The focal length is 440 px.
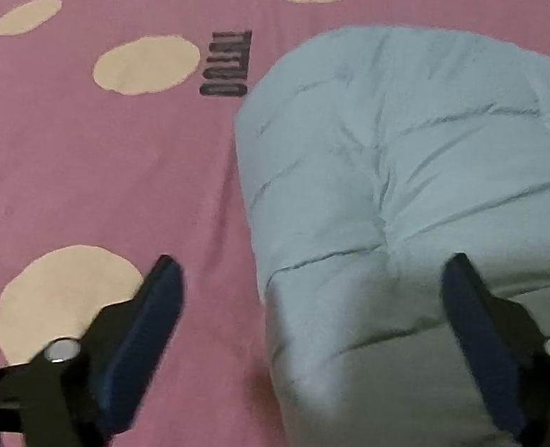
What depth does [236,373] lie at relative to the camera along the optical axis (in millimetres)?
218

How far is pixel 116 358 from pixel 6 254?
23.7 cm

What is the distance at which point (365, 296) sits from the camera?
16.9 cm

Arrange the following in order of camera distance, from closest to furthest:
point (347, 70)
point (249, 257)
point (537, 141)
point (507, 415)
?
1. point (507, 415)
2. point (537, 141)
3. point (347, 70)
4. point (249, 257)

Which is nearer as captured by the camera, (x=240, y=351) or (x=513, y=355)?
(x=513, y=355)

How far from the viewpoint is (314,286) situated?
18.0cm

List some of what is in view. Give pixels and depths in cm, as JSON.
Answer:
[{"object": "jacket", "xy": [454, 191], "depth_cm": 18.1}]

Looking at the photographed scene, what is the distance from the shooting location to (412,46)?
0.229 meters

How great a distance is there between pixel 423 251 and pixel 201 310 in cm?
12.8

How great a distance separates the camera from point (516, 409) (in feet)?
0.225

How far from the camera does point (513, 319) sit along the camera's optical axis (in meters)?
0.085

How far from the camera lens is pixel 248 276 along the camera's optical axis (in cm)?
25.6

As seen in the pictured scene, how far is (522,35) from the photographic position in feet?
1.289

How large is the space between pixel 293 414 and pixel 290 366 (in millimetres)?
20

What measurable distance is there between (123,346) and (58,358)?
0.046 ft

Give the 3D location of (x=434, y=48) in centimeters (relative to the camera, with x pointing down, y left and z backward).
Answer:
(-10.0, -9.2, -22.7)

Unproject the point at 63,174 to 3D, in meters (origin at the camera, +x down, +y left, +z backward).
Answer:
(-0.032, 0.160, -0.301)

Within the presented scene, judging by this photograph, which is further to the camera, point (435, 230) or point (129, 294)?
point (129, 294)
